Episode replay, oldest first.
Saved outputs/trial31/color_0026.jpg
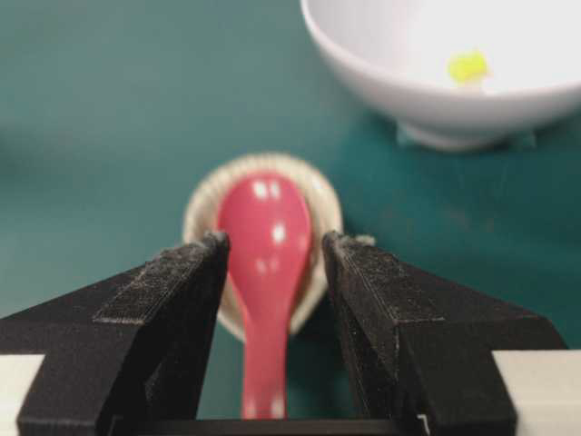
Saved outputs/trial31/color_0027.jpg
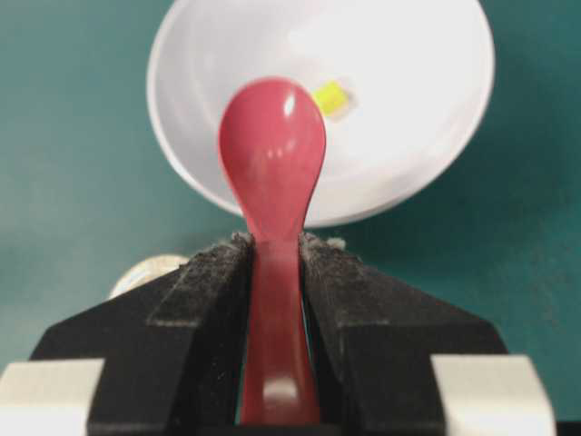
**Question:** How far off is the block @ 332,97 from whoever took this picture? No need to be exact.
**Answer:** 0.31 metres

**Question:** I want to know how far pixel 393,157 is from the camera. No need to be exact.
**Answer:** 0.29 metres

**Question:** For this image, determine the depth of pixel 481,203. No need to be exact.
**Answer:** 0.30 metres

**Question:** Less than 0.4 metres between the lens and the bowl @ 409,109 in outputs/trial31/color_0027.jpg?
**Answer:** yes

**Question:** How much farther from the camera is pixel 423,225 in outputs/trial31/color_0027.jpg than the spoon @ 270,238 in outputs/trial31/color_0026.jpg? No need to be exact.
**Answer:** 0.07 metres

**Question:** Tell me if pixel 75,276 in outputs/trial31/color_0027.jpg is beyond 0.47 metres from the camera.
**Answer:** no

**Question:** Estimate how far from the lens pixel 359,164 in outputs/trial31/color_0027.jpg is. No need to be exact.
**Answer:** 0.30 metres

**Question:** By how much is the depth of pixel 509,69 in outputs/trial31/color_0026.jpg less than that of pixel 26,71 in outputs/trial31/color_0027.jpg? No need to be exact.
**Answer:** 0.07 metres

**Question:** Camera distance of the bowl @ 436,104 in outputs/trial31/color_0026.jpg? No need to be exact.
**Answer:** 0.22 metres

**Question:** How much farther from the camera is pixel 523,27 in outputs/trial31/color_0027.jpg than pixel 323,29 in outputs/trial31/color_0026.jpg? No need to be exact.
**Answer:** 0.06 metres

